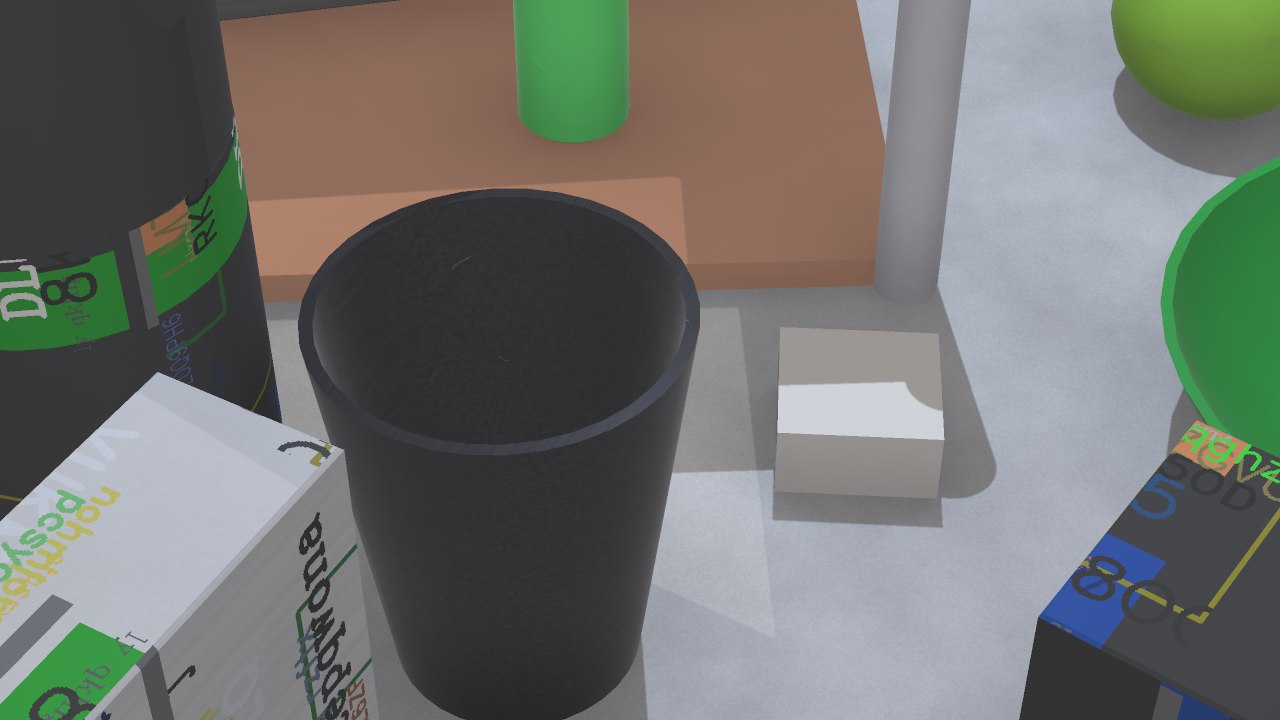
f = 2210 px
The estimated depth of the block located at (858,413) from the camera is 55.0 cm.
Comparing the point at (887,89) and the cup located at (506,360), the more distant object is the point at (887,89).
The camera sees the point at (1040,167) at a depth of 65.7 cm.
The segment joining the block located at (858,413) and the cup located at (506,360) has a length of 9.4 cm.
The point at (1029,181) is farther from the camera than the point at (242,573) by 32.8 cm.
From where the picture was taken, the point at (356,289) is about 47.8 cm away.
